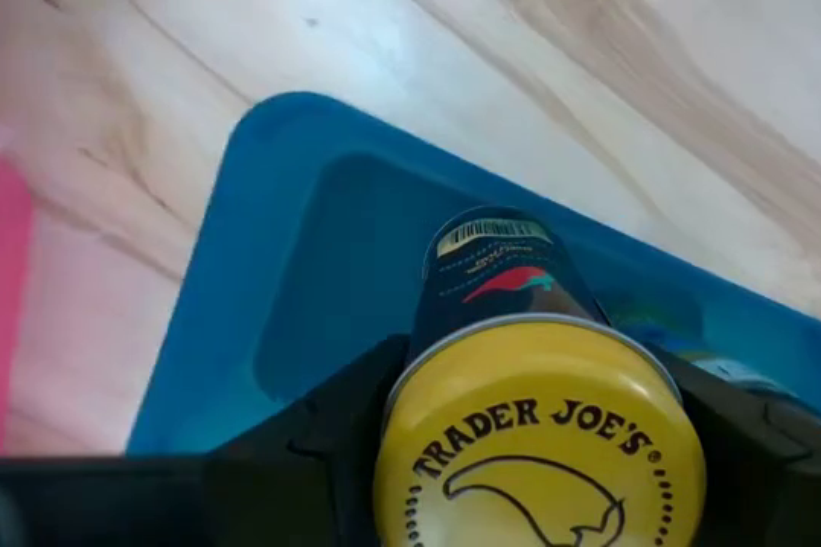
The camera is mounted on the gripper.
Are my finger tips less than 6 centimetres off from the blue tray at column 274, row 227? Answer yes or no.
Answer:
No
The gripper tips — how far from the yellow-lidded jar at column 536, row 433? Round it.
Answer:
About 4 centimetres
